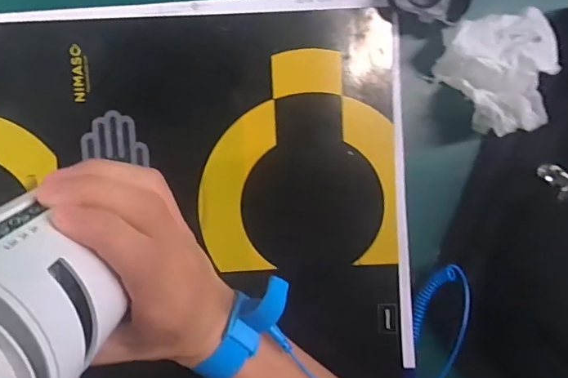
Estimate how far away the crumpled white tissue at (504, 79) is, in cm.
27.7
